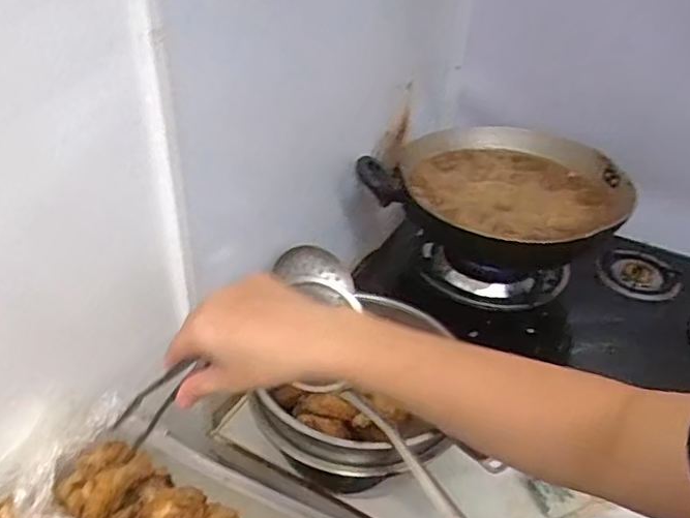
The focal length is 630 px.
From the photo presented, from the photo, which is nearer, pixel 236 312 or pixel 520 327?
pixel 236 312

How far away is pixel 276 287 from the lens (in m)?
0.427

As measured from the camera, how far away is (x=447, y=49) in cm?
96.4

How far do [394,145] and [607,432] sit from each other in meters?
0.624

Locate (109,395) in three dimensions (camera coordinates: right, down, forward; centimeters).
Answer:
(-21.2, 12.3, 55.2)

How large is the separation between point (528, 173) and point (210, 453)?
1.909 feet

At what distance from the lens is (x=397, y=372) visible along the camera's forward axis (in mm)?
393

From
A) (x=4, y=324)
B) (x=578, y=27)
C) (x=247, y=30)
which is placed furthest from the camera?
(x=247, y=30)

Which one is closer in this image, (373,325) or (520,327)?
(373,325)

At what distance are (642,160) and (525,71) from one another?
0.302 m

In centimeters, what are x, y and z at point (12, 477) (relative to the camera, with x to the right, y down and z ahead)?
(-26.3, 17.3, 48.0)

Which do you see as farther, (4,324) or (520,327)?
(520,327)

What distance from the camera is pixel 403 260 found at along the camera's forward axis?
1074 millimetres

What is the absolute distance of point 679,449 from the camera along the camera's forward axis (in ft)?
1.203

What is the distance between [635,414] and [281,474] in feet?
1.506

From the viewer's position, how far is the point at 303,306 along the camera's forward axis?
16.43 inches

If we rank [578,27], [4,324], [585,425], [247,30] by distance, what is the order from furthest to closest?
[247,30]
[578,27]
[4,324]
[585,425]

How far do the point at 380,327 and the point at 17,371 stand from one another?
34.2cm

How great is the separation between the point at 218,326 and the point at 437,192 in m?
0.530

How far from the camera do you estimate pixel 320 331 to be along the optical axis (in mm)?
401

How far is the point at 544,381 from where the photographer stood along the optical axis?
0.397 m

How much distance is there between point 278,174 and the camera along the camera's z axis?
0.958 meters

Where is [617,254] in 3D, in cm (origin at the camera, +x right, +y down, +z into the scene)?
(41.0, -0.6, 96.8)
